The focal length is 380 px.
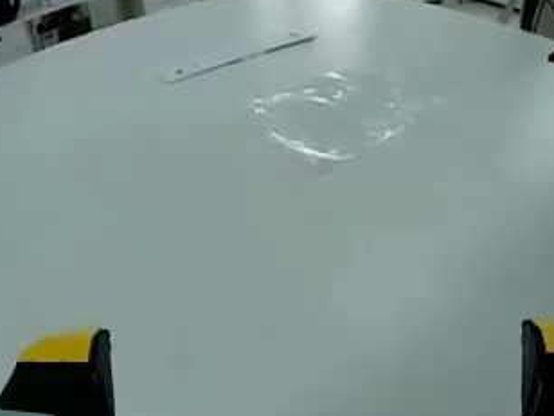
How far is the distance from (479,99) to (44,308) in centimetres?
54.4

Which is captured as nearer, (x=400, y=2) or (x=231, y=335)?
(x=231, y=335)

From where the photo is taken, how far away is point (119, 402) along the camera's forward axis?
7.79 inches

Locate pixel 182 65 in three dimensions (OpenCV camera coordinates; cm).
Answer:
(-16.9, -24.1, 62.0)

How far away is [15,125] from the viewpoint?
514 mm

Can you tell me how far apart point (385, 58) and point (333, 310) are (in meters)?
0.49

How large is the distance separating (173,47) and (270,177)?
509 millimetres

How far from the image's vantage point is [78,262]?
0.29 metres

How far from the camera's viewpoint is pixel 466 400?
0.585 ft

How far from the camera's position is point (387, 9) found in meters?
0.89

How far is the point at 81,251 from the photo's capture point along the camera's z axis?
298mm

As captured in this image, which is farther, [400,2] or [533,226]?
[400,2]

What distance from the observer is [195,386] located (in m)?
0.21

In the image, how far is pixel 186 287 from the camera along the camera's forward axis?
0.27 meters

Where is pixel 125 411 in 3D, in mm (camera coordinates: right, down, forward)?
(-92, 123, 193)

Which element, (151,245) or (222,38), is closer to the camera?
(151,245)

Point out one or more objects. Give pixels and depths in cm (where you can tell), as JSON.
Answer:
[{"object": "white table", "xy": [89, 189], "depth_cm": 36.5}, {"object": "clear plastic zip bag", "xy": [331, 108]}]

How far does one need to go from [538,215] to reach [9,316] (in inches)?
17.71
